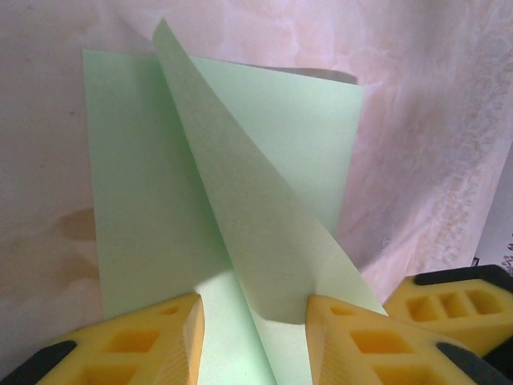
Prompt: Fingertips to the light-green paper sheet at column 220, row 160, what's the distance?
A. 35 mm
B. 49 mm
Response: B. 49 mm

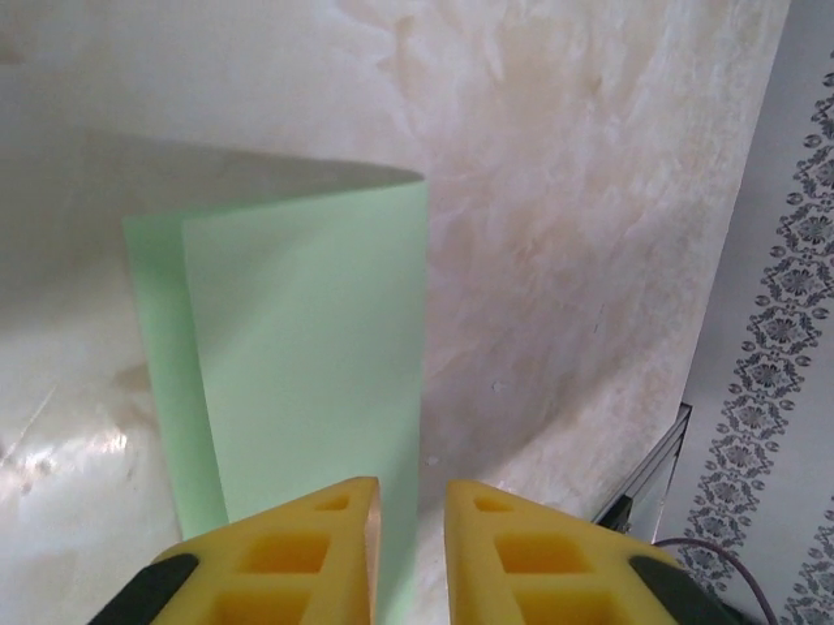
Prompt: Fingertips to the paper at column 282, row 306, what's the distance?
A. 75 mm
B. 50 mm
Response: A. 75 mm

